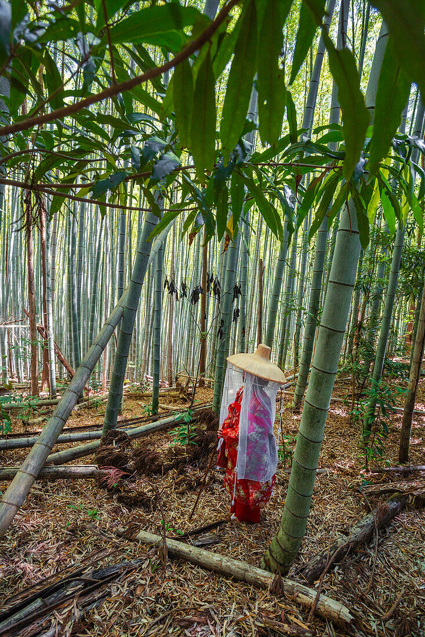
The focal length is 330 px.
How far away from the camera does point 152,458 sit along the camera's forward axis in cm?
209

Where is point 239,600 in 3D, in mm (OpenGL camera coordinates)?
(100, -1054, -1226)

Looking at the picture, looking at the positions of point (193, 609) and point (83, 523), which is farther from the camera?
point (83, 523)

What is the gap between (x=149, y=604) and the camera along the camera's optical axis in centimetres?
119

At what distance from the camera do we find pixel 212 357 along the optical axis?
440cm

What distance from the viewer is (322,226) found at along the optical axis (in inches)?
106

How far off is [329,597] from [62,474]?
4.91 feet

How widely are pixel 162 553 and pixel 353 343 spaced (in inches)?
101

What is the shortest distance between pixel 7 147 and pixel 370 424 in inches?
102

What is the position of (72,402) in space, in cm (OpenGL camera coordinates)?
(-74, -45, -174)

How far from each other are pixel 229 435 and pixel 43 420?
5.92 ft

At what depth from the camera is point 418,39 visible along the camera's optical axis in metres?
0.24

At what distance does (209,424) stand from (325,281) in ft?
9.48

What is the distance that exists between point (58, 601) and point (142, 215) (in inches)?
197

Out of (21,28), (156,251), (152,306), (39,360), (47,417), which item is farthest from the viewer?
(152,306)

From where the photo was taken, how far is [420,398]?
370 cm

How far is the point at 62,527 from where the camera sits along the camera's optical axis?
5.15ft

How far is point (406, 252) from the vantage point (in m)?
3.09

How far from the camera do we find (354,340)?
3.24m

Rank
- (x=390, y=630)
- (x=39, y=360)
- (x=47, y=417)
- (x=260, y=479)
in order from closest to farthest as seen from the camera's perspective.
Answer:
(x=390, y=630) < (x=260, y=479) < (x=47, y=417) < (x=39, y=360)

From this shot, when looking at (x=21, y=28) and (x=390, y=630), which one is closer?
(x=21, y=28)

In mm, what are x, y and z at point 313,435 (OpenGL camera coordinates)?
(355, -412, -1155)

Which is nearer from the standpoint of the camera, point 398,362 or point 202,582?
point 202,582
